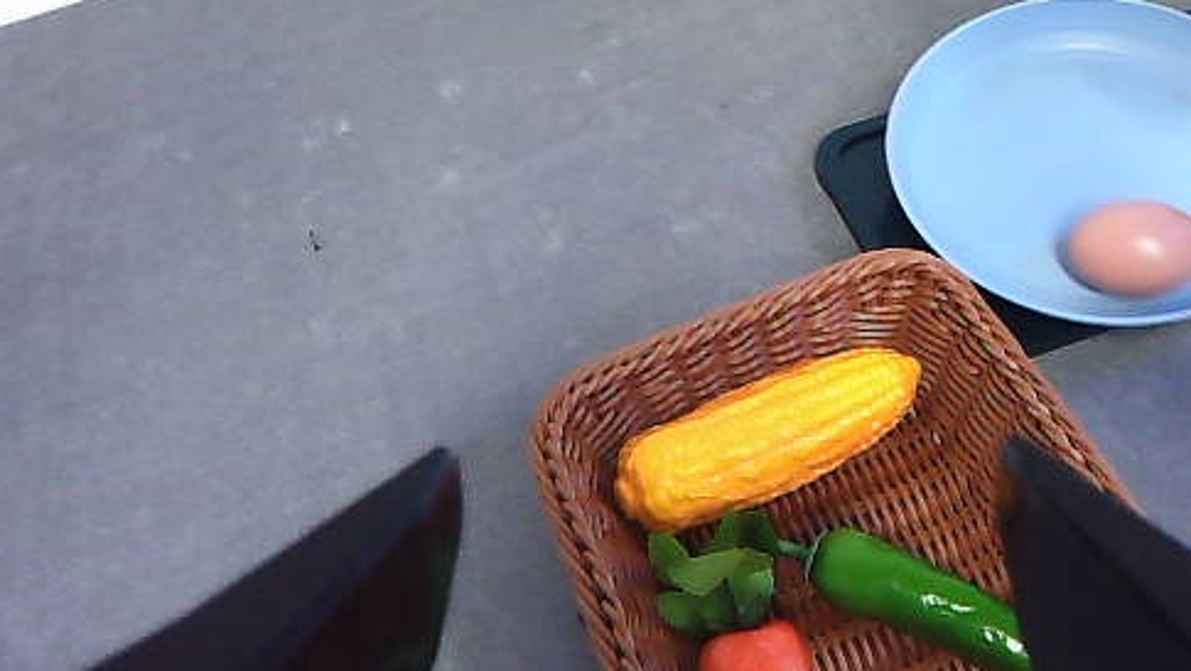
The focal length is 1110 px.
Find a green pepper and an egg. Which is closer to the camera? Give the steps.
Green pepper: pixel (865, 573), depth ≈ 42.2 cm
Egg: pixel (1133, 247), depth ≈ 52.5 cm
Depths: 42.2 < 52.5
Closer: green pepper
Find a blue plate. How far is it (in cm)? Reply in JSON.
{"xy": [1054, 106], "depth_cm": 62.7}
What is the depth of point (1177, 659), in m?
0.085
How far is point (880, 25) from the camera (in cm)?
69.1
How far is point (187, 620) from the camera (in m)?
0.088
